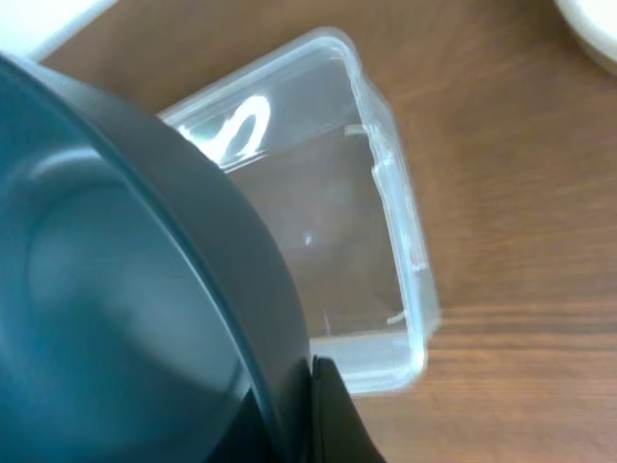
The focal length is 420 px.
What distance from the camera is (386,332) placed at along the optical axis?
30.4cm

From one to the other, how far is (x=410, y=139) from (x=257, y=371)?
0.851 ft

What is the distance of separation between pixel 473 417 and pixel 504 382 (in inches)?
1.24

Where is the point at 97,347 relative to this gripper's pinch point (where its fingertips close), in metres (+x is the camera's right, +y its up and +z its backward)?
(-0.071, -0.008, -0.052)

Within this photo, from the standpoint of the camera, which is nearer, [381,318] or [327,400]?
[327,400]

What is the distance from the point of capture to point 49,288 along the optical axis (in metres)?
0.147

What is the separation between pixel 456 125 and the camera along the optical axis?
0.283m

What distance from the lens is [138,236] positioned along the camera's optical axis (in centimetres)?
13.6

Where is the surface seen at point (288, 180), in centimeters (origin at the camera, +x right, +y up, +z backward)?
(-1.7, 4.2, -34.7)

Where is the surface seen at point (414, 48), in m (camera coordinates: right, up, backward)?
(0.074, 0.129, -0.297)

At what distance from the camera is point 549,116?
10.16 inches

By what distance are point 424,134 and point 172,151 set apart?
237 millimetres

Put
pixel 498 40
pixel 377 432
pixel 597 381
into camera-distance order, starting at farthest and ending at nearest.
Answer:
pixel 377 432 > pixel 498 40 > pixel 597 381

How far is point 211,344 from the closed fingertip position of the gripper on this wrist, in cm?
4.9

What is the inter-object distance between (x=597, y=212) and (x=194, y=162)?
9.62 inches

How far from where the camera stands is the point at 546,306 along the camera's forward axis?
258 mm

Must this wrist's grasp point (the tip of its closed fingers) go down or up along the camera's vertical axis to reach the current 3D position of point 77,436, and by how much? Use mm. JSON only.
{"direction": "down", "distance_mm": 40}

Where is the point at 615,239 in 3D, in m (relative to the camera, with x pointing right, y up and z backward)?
(0.172, -0.005, -0.243)

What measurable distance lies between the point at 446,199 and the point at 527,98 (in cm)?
7.8

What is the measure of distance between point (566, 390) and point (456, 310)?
7.4 centimetres

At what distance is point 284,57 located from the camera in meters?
0.239

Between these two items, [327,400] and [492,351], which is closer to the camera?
[327,400]

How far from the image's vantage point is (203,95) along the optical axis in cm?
26.6

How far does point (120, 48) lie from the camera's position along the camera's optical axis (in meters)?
0.454

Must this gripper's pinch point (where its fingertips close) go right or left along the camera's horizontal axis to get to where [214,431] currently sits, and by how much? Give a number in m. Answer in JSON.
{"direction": "left", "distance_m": 0.027}

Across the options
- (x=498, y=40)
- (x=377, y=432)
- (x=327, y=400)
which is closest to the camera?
(x=327, y=400)

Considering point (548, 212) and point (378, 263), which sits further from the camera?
point (378, 263)
